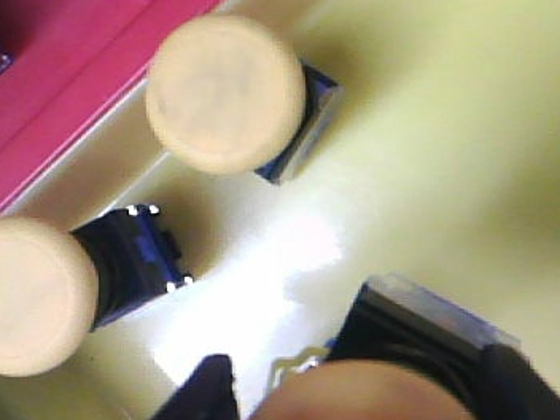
How far is the spot at pixel <48, 19> from me, looking through this camera? Tell me briefly.
Answer:
The estimated depth of the spot at pixel <48, 19> from the camera is 27.4 centimeters.
How far is the spot at pixel <15, 67> from where the picture was taken? Tell me briefly.
Answer:
From the viewpoint of this photo, the spot at pixel <15, 67> is 27.6 centimeters away.
Find the depth of the spot at pixel <320, 229>. Tell me briefly.
Answer:
The camera sees the spot at pixel <320, 229> at a depth of 25.9 centimeters.
Would you say the spot at pixel <396, 344> sits under 30 centimeters away from the camera? Return a boolean.
Answer:
True
